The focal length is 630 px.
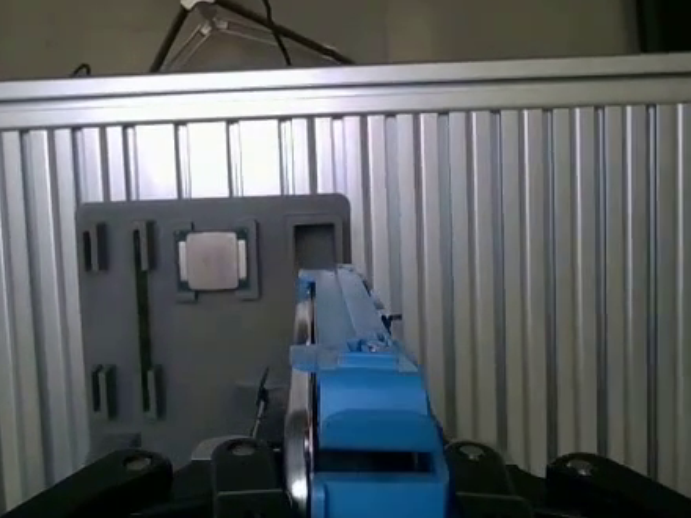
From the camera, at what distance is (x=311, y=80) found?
0.457m

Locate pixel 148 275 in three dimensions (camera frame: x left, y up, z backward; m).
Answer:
(0.147, -0.012, -0.453)

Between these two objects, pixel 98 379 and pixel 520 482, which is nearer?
pixel 520 482

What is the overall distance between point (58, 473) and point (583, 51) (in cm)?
119.9

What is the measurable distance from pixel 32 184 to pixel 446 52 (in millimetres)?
960

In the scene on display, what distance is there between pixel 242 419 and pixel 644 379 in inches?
12.27

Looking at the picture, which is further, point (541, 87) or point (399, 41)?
point (399, 41)

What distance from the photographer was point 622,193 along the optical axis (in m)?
0.493

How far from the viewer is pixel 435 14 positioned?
3.998 ft

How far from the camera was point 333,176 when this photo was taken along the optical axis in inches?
18.42

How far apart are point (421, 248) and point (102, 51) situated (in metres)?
0.978

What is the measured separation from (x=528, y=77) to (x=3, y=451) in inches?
19.45

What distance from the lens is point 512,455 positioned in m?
0.503

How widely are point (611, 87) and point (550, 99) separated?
0.049m

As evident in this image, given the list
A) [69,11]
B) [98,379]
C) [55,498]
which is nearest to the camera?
[55,498]

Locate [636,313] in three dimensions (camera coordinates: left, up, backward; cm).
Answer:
(-22.3, -4.1, -50.0)

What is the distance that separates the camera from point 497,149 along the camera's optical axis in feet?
1.583

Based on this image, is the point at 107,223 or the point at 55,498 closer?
the point at 55,498

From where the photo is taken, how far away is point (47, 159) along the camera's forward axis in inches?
17.55

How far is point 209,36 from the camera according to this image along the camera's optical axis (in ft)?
3.575

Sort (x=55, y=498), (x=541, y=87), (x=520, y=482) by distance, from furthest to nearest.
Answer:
(x=541, y=87) > (x=520, y=482) > (x=55, y=498)

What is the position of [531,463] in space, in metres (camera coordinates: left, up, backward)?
(-0.143, -0.159, -0.506)

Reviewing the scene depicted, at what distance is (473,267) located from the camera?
488mm
